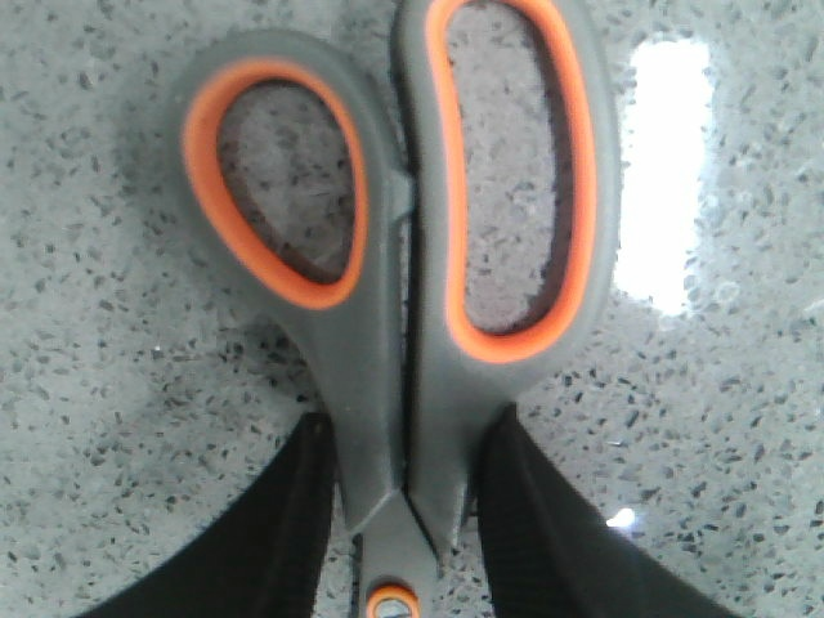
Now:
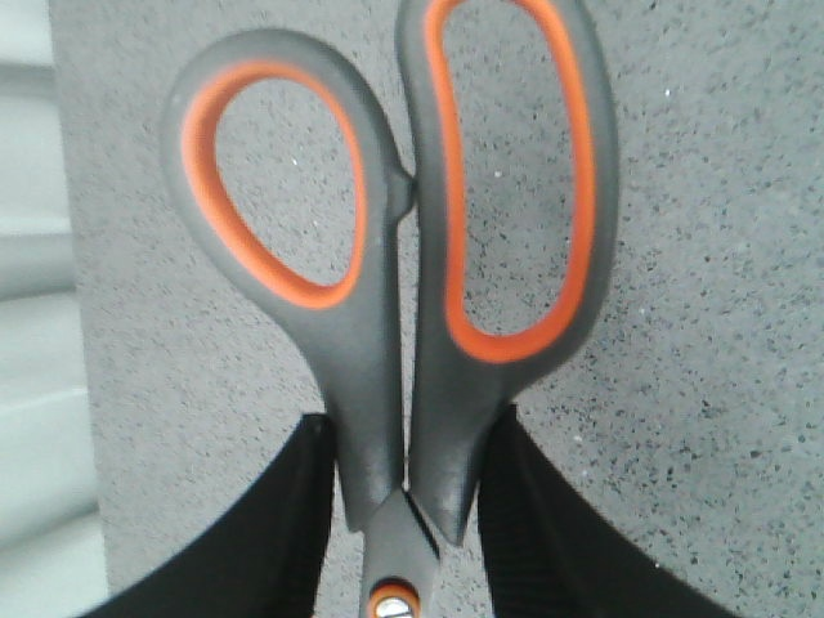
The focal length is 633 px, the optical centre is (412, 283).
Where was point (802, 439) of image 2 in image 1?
out of view
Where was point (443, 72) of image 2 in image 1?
moved
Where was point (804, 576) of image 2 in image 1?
out of view
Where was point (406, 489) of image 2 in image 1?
moved
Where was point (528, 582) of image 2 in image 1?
on the gripper
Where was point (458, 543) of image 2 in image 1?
moved
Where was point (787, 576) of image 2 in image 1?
out of view
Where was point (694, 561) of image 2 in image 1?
out of view
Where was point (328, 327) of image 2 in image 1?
moved
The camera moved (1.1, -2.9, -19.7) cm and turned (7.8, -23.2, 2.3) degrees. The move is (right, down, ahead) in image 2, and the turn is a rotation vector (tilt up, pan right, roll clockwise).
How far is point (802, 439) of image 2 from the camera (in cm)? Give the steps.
Match in image 1: out of view, so can't triangulate
Depth by eye ≈ 24.8 cm
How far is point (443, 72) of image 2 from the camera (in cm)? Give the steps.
Match in image 1: it moved, so can't triangulate
Depth by eye ≈ 10.2 cm
